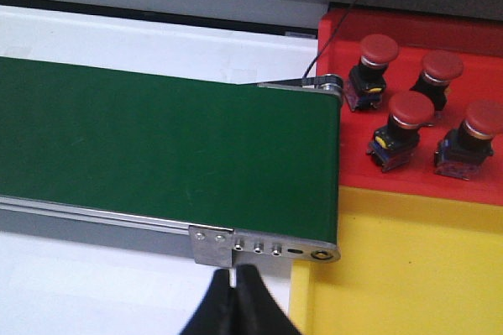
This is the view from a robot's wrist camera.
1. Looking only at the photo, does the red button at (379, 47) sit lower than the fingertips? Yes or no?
no
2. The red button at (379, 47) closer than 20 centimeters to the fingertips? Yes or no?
no
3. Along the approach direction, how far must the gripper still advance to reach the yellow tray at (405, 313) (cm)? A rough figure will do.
18
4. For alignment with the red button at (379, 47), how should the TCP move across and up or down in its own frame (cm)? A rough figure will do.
right 14, up 6
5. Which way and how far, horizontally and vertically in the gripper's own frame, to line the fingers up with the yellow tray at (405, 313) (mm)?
right 137, down 144
